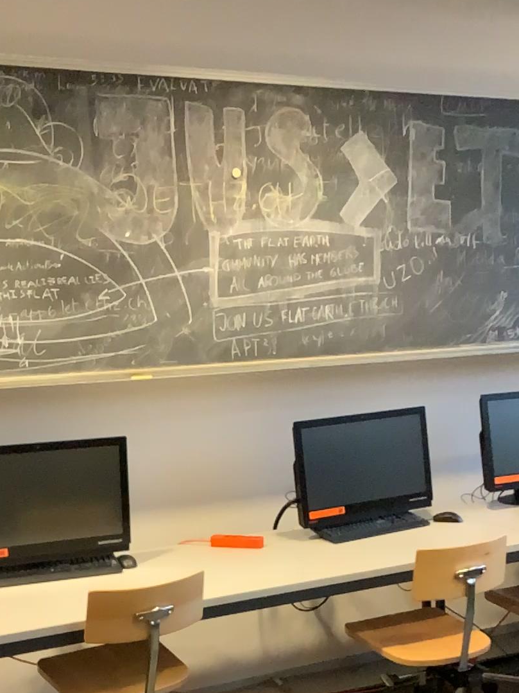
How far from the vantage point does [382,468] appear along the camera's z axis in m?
3.82

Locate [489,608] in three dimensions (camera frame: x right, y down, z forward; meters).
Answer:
(0.96, 1.10, 4.22)

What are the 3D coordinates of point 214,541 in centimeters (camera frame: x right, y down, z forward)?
(-16, 67, 351)

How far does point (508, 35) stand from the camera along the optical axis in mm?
4581

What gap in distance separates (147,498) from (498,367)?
5.38ft

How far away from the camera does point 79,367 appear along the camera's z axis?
3.45 meters

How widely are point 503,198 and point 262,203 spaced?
111cm

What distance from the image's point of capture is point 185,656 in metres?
4.05

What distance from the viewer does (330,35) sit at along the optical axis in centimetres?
418

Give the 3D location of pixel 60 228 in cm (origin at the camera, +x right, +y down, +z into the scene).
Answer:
(-66, -39, 343)

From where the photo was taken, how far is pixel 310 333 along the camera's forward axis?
152 inches

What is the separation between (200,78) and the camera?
12.3 ft

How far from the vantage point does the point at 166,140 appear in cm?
360

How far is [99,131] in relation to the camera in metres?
3.49
